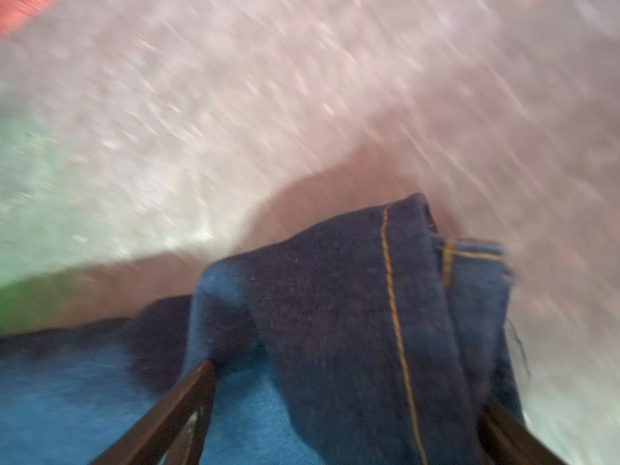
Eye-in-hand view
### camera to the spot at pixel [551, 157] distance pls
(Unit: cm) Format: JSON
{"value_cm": 11.1}

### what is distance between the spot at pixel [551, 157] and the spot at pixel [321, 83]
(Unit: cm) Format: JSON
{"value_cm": 11.8}

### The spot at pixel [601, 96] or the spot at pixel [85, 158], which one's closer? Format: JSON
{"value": "spot at pixel [601, 96]"}

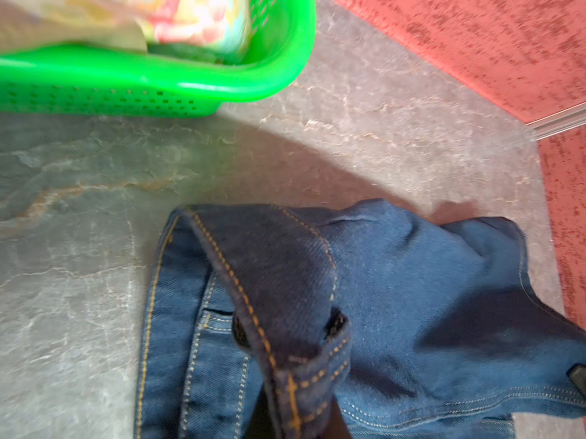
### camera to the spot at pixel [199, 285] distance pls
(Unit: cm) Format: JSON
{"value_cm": 17.6}

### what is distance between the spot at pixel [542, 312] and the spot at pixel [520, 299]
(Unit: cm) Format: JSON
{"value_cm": 2.1}

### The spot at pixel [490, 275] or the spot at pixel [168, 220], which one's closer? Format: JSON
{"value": "spot at pixel [168, 220]"}

